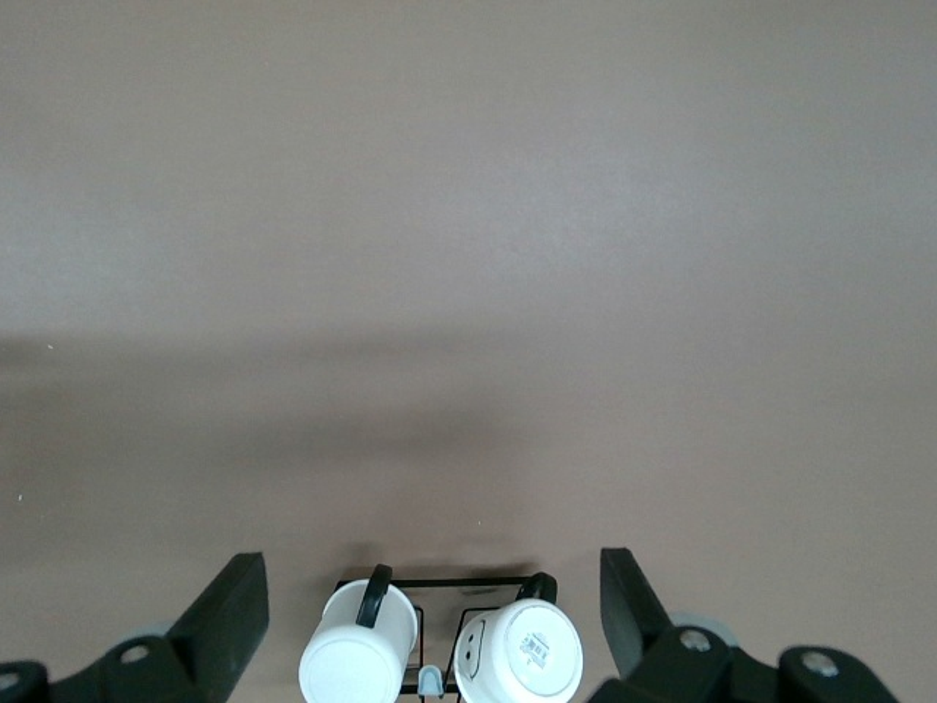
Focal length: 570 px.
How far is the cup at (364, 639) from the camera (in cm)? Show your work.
Real span: about 8.3 cm
Opposite edges: (319, 625), (408, 654)
Span in the image = sqrt((408 - 319)^2 + (654 - 625)^2) = 94 px
Distance = focal length * real span / span in the image = 570 * 8.3 / 94 = 50.3 cm
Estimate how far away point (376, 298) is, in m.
0.572
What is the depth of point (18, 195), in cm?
56.0
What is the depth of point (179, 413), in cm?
59.3
